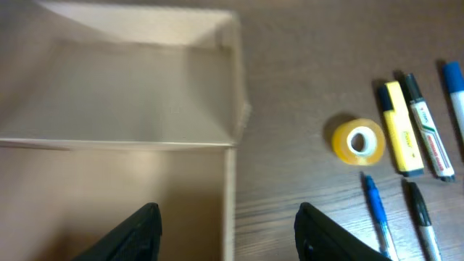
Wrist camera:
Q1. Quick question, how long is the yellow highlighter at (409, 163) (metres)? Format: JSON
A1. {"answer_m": 0.116}

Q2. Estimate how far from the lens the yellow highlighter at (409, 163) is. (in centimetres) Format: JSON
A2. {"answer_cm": 27.9}

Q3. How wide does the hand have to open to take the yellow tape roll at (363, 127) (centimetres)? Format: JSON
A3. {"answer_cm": 5.9}

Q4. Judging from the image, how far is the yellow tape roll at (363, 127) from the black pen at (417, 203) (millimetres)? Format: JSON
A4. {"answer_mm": 113}

